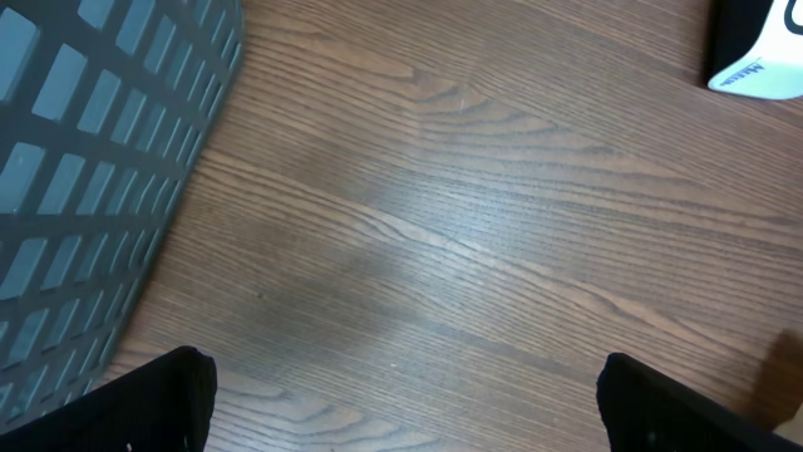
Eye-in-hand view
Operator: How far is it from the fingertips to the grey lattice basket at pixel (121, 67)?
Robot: About 17.1cm from the grey lattice basket at pixel (121, 67).
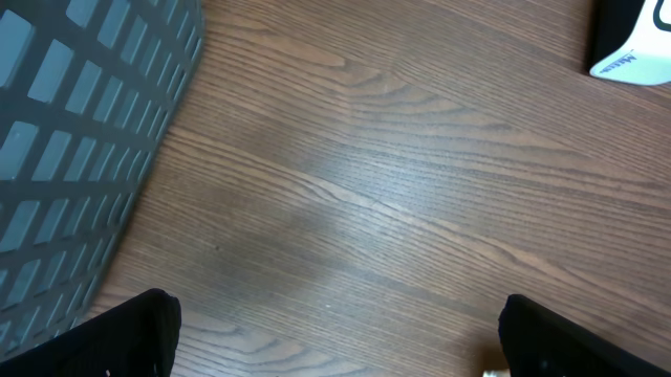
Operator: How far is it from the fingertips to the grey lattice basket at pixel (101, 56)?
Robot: About 17.0cm from the grey lattice basket at pixel (101, 56).
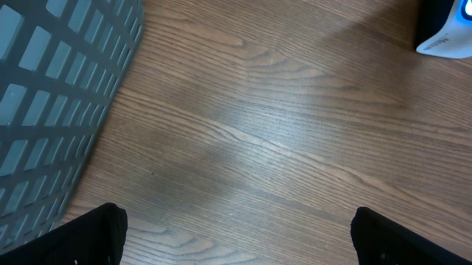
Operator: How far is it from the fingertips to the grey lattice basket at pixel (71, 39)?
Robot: About 17.1cm from the grey lattice basket at pixel (71, 39).
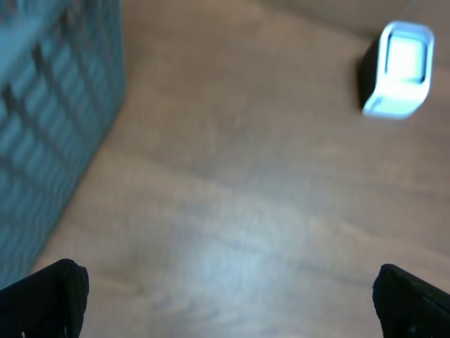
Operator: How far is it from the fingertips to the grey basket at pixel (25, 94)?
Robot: About 20.6cm from the grey basket at pixel (25, 94).
